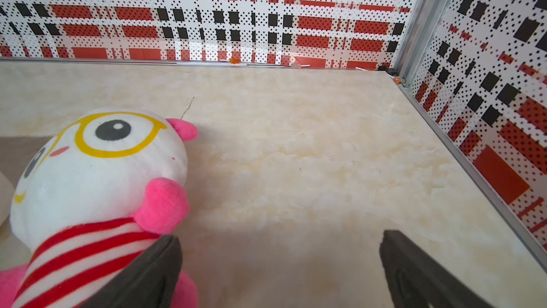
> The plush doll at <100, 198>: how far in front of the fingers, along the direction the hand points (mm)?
39 mm
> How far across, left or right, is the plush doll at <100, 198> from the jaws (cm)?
11.1 cm left
